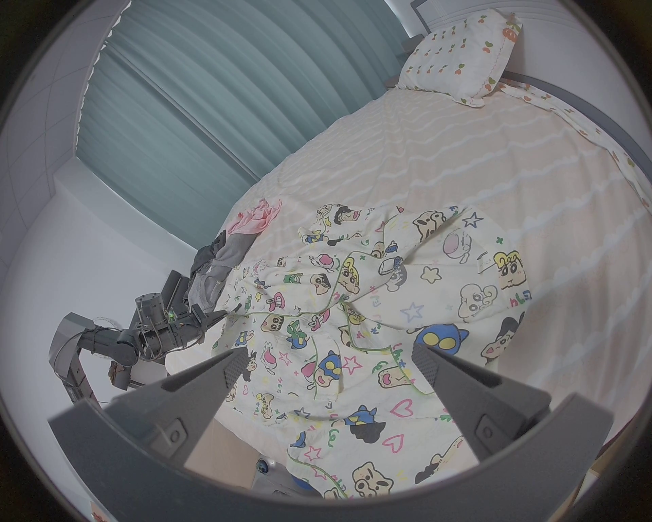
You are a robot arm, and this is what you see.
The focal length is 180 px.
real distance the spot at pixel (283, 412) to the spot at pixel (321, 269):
223 mm.
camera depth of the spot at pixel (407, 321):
181 mm.
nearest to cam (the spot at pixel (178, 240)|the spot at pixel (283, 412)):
The spot at pixel (283, 412).
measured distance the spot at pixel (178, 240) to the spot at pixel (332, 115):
2514 mm.
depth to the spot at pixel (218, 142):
1185 mm.
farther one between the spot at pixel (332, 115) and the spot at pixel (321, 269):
The spot at pixel (332, 115).
